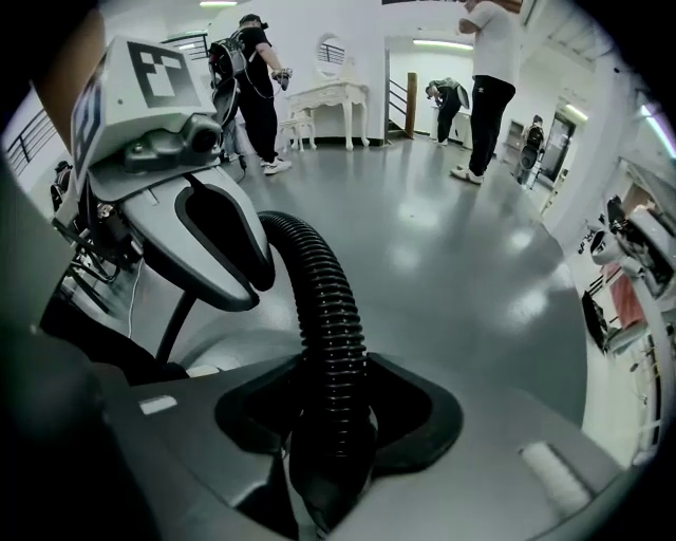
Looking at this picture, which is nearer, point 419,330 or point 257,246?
point 257,246

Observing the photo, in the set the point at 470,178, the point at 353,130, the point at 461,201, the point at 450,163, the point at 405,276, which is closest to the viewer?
the point at 405,276

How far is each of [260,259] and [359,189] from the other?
0.918m

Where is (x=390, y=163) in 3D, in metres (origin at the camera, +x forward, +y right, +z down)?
(1.209, 0.463, -0.982)

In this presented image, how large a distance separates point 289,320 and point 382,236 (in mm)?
445

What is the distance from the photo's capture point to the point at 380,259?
0.520m

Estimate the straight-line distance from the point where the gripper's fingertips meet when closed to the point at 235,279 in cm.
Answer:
7.7

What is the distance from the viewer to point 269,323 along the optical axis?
1.345 ft

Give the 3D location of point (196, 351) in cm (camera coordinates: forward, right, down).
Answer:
(35.9, -42.0, 22.9)

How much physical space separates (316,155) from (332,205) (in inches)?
48.28

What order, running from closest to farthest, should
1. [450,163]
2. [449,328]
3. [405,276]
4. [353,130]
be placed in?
[449,328] < [405,276] < [450,163] < [353,130]

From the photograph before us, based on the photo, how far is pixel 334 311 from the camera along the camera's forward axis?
0.091 metres

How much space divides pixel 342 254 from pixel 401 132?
10.630 ft

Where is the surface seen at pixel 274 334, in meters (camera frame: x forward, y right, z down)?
(0.391, -0.167, 0.157)

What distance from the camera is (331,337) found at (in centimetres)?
8.4

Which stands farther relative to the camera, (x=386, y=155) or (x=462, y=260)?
(x=386, y=155)

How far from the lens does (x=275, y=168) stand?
1.227m

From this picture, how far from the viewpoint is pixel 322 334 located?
3.33 inches

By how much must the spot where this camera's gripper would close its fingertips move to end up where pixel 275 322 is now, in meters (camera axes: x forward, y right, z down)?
(0.304, -0.163, 0.078)

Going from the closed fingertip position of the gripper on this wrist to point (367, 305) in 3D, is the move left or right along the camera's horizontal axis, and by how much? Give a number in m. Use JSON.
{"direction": "right", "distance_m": 0.086}

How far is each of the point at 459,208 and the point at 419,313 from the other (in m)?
0.710

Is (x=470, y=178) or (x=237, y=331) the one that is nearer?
(x=237, y=331)

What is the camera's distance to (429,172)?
105.8 centimetres

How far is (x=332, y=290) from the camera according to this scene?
0.096 metres

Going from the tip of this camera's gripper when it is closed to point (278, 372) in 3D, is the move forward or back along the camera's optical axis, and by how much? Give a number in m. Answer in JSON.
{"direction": "back", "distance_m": 0.041}

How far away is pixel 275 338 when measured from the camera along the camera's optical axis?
38.4 centimetres

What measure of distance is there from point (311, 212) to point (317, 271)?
719 millimetres
